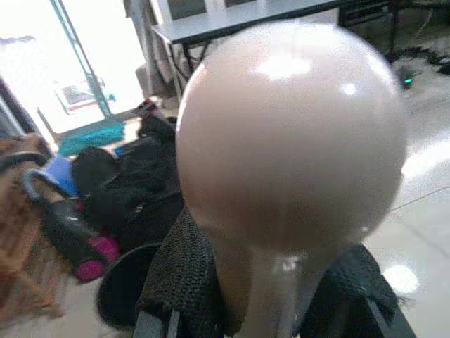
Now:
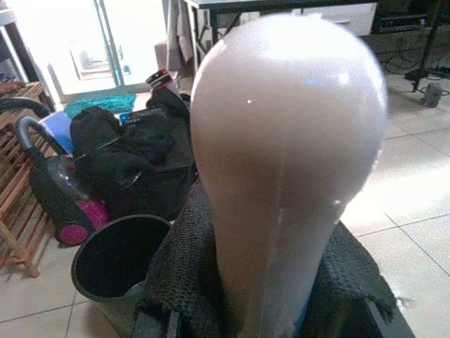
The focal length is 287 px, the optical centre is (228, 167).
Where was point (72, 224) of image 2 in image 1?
[87, 262]
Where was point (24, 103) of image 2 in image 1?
[25, 156]
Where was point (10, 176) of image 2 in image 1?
[21, 226]
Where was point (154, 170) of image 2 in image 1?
[155, 199]
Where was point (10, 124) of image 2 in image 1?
[15, 178]
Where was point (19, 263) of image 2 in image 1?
[44, 306]
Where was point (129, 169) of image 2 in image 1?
[132, 202]
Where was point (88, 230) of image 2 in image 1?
[103, 265]
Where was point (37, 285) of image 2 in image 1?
[64, 324]
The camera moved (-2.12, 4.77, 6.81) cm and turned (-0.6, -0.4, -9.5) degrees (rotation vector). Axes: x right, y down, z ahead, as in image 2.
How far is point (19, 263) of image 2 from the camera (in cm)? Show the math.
In image 1: (44, 306)
Lens distortion: small
With the camera's turn undone = (44, 306) rotated by (0.6, 0.4, 9.5) degrees = (28, 270)
Parallax in x = 28 − 19 = 9 px, too small to triangulate
Depth by eye ≈ 86.6 cm
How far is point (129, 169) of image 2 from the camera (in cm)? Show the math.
In image 1: (132, 202)
Lens distortion: small
With the camera's turn undone = (132, 202) rotated by (0.6, 0.4, 9.5) degrees = (130, 183)
Parallax in y = 183 − 169 = 14 px
Pixels from centre = 183 − 167 = 16 px
Depth = (focal length × move down − pixels from centre × move ahead) ÷ parallax = (287 × 4.77 − 16 × 6.81) ÷ 14 = (1368.99 − 108.96) ÷ 14 = 1260.03 ÷ 14 = 90.0 cm
